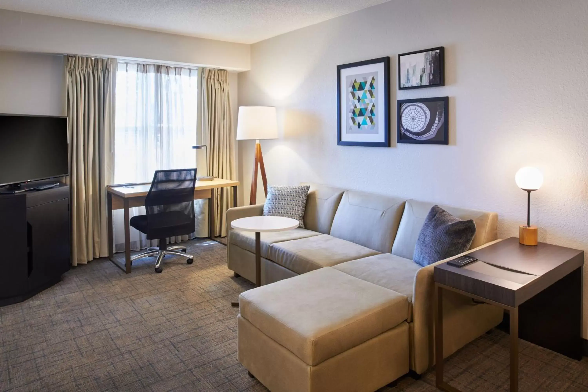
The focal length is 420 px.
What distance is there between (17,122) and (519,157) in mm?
3970

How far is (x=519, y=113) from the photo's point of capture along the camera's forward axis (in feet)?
9.04

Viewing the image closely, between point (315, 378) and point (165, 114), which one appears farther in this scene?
point (165, 114)

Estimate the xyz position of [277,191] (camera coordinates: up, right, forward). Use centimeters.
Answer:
(4, -16, 411)

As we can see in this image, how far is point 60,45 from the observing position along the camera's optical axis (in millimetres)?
4020

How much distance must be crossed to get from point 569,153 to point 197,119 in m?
4.00

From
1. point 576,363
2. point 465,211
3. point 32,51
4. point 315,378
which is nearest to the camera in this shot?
point 315,378

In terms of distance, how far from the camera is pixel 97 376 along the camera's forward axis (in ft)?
7.87

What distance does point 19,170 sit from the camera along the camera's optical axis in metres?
3.61

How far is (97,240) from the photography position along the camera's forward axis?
454cm

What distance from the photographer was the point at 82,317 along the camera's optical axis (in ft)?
10.3

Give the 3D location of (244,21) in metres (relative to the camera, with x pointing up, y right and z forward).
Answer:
(1.75, -0.50, 4.19)

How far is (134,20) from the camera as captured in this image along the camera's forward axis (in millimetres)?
4160

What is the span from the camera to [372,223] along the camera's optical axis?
3420 mm

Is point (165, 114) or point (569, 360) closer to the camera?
point (569, 360)

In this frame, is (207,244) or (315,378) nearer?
(315,378)

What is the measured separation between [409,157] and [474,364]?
5.44ft

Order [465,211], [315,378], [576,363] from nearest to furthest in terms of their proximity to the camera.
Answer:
[315,378]
[576,363]
[465,211]

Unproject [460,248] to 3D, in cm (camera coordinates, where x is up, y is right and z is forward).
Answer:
(-32, 102, 255)

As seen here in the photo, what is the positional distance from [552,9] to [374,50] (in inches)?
56.8

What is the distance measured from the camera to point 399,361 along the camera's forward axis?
2264 millimetres

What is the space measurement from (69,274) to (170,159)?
173 cm

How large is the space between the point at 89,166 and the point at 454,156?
3.59m
